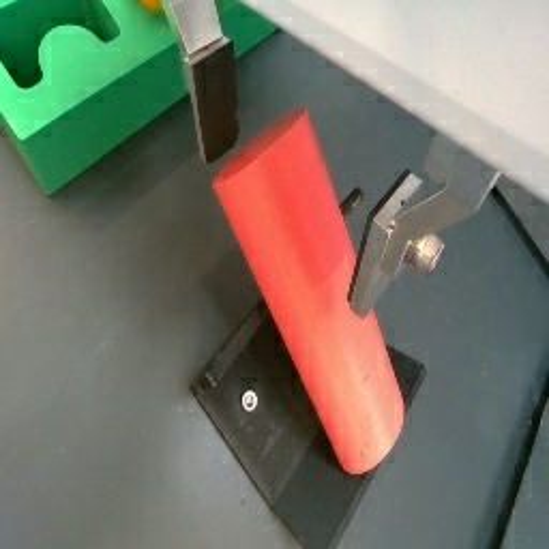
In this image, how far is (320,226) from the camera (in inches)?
6.00

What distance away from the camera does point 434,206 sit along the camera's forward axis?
97 mm

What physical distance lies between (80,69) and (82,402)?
0.469 feet

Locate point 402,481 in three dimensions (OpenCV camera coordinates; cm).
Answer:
(10.0, 11.6, 24.7)

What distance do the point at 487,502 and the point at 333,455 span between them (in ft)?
0.504

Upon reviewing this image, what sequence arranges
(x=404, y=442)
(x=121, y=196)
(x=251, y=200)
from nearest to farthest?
(x=251, y=200) → (x=121, y=196) → (x=404, y=442)

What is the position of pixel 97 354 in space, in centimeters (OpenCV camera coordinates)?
(-10.4, 3.7, 20.2)

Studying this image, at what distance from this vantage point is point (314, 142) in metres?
0.152

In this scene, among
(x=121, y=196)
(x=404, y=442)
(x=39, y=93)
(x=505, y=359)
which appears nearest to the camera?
(x=39, y=93)

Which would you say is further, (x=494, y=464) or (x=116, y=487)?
(x=494, y=464)

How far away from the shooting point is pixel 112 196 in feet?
0.742

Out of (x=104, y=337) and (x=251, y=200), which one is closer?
(x=251, y=200)

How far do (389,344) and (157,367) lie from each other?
7.01 inches

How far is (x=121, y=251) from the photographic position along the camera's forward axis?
22.0 centimetres

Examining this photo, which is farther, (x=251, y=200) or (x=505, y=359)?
(x=505, y=359)

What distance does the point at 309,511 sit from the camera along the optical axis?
199 mm

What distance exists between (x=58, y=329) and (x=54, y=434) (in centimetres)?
4.5

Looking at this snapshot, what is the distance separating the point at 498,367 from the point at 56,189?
0.372 meters

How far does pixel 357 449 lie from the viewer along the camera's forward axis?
190 mm

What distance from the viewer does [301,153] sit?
0.144 m

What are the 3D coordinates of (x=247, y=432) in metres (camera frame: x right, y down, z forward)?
(-0.013, 0.076, 0.214)

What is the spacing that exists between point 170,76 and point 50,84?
7.5 centimetres

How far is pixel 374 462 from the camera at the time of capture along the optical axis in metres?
0.193
